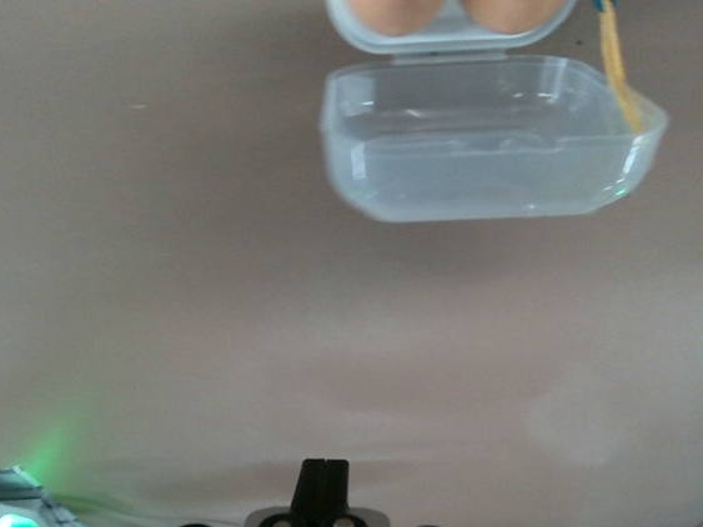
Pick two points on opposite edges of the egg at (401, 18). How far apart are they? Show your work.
Actual size ≈ 3.0 cm
Opposite edges: (357, 18), (435, 18)
Size in the image = 435 − 357 = 78 px
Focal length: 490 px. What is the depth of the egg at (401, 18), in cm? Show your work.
Distance from the camera = focal length × actual size ÷ size in the image = 490 × 3.0 ÷ 78 = 18.8 cm
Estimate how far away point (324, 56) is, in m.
0.235
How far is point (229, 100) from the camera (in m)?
0.249
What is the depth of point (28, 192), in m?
0.282
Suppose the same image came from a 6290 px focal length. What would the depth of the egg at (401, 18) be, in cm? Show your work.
Distance from the camera = focal length × actual size ÷ size in the image = 6290 × 3.0 ÷ 78 = 241.9 cm
